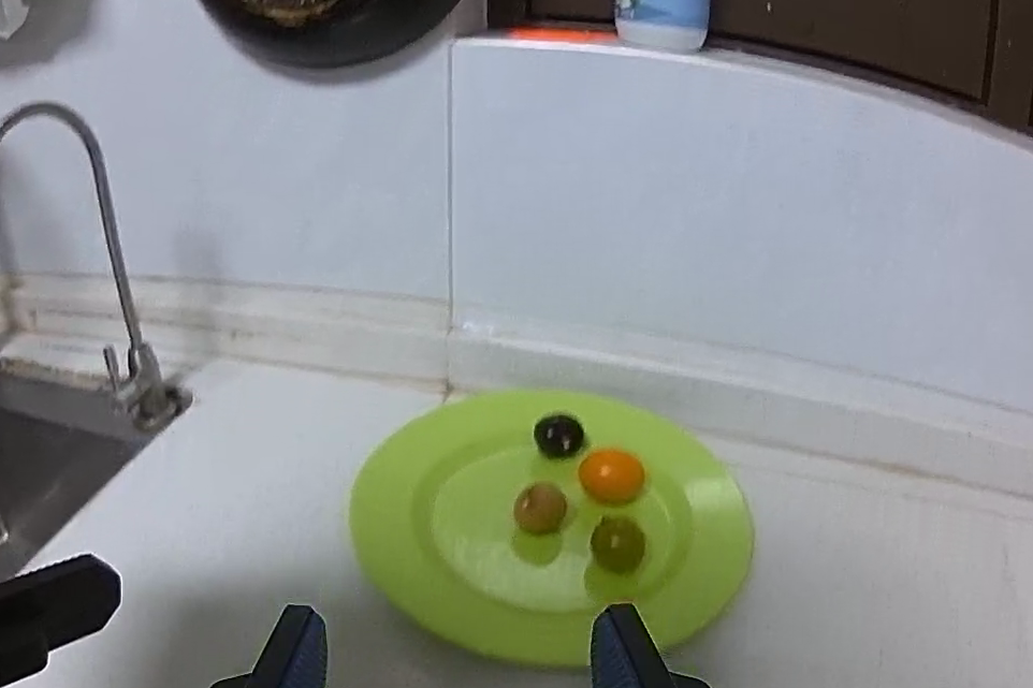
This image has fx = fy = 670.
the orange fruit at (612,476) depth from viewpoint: 35.7 cm
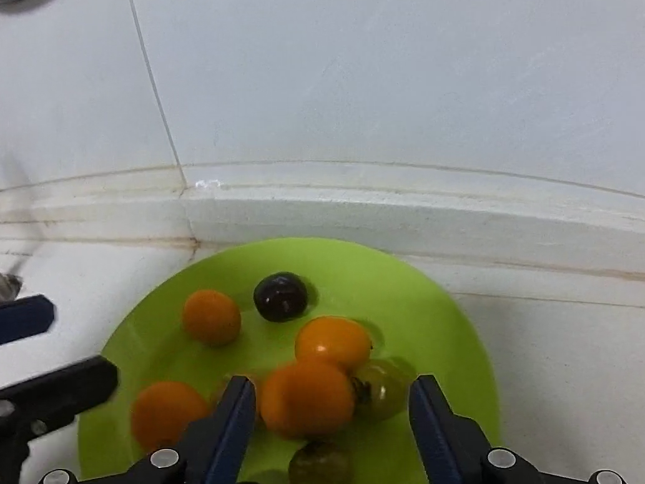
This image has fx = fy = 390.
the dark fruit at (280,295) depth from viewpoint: 20.9 cm
